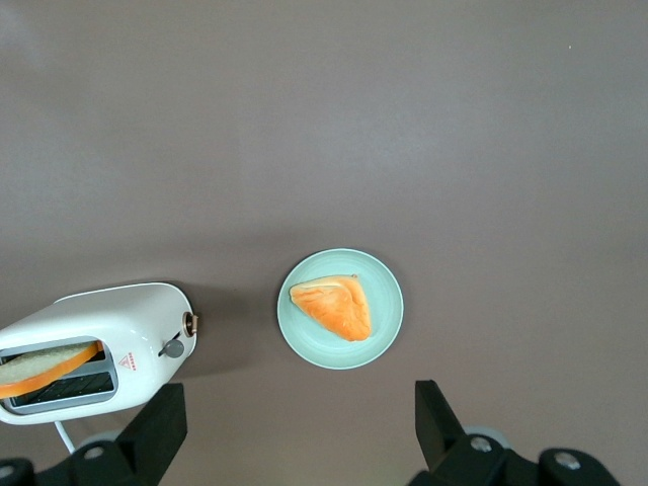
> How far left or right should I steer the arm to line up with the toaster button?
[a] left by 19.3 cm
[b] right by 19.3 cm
a
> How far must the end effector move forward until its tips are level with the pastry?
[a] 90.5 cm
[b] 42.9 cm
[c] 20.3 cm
b
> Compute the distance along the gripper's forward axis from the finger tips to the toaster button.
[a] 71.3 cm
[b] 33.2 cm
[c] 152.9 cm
b
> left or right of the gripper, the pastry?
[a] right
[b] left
a
